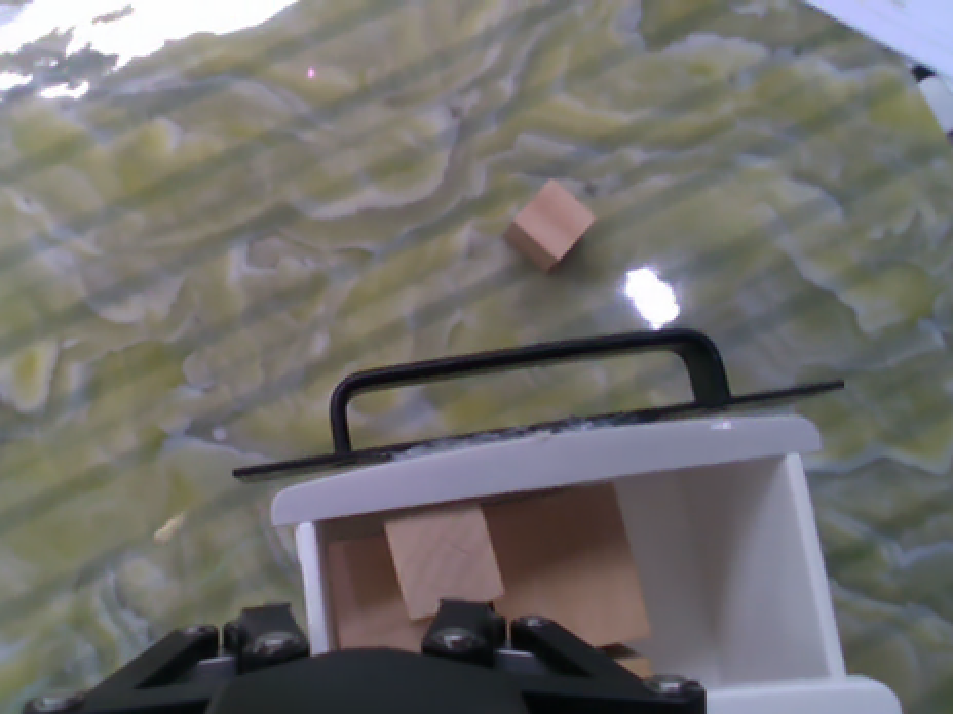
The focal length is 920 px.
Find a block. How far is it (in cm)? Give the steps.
Pixel: (545, 232)
Edges: (524, 253), (574, 198)
Span in pixels = sqrt((574 - 524)^2 + (253 - 198)^2) = 74 px
Physical span ≈ 3.6 cm
Depth = focal length * physical span / span in pixels = 920 * 3.6 / 74 = 44.8 cm
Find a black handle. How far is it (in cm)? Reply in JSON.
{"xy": [687, 341], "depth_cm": 34.6}
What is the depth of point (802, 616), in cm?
30.5
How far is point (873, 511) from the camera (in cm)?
47.3
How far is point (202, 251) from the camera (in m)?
0.478
